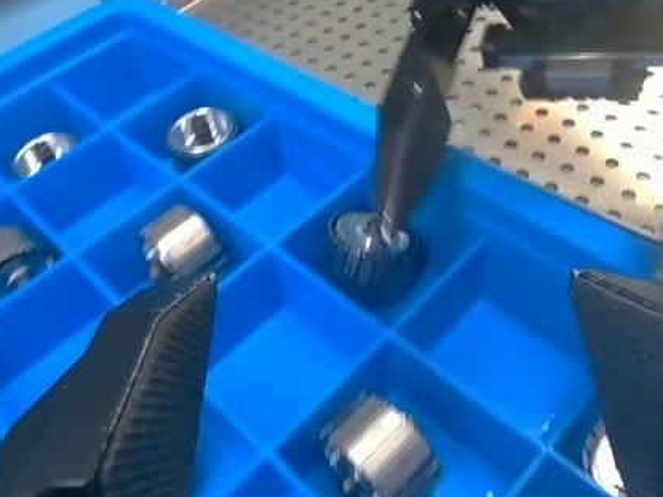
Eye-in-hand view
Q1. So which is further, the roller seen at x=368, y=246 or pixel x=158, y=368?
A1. the roller seen at x=368, y=246

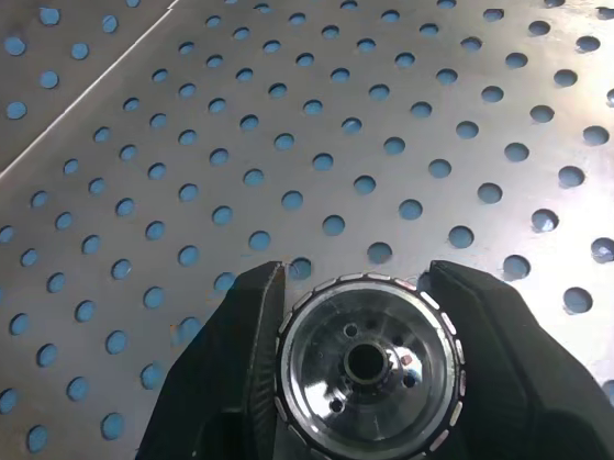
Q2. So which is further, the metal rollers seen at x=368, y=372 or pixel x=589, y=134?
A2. pixel x=589, y=134

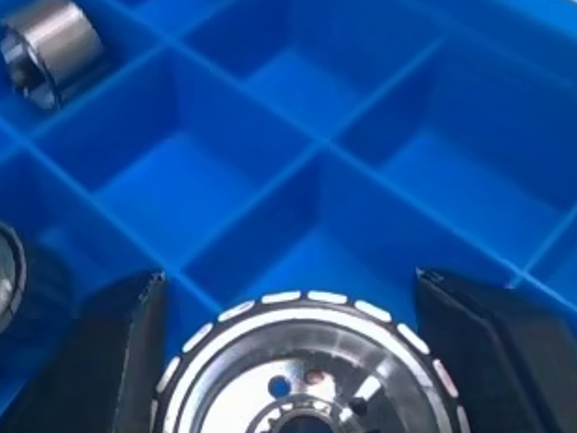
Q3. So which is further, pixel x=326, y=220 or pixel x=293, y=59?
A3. pixel x=293, y=59

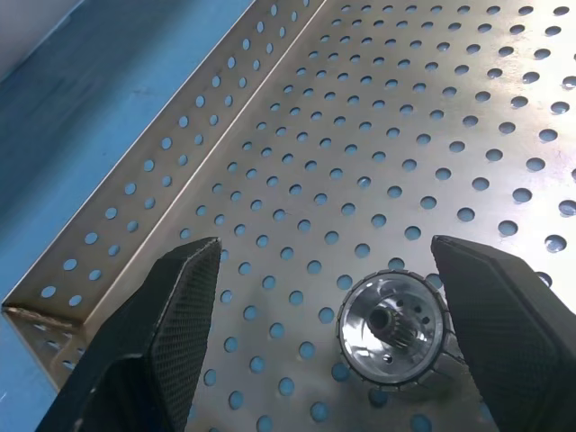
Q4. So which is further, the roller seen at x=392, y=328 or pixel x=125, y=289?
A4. pixel x=125, y=289

